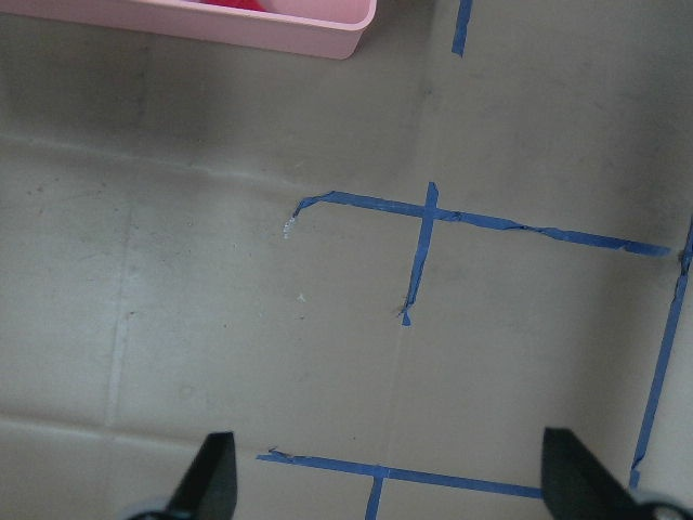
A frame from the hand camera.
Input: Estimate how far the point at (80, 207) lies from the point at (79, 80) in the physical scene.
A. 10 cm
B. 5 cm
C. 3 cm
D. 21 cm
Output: A. 10 cm
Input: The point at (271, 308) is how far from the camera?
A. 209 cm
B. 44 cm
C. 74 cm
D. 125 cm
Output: B. 44 cm
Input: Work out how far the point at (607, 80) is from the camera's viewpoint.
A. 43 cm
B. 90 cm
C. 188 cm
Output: A. 43 cm
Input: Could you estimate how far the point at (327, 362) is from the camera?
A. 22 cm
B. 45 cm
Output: B. 45 cm
